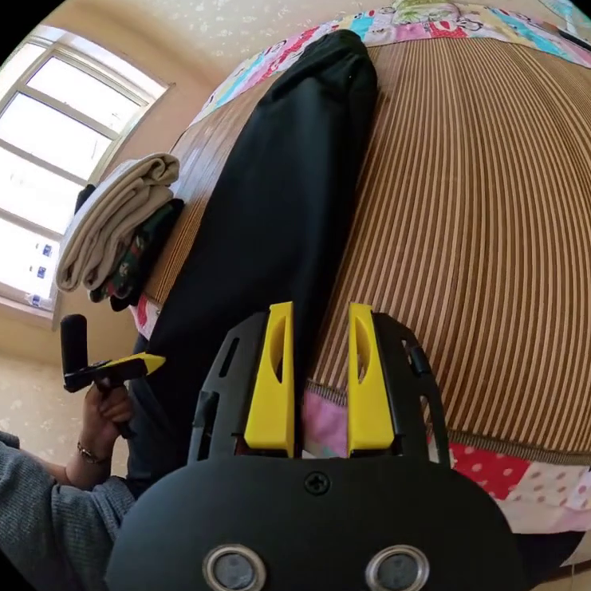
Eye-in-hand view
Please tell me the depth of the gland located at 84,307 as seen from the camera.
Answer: no gland in view
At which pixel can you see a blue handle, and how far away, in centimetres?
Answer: not in the image
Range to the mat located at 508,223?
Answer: approximately 13 cm
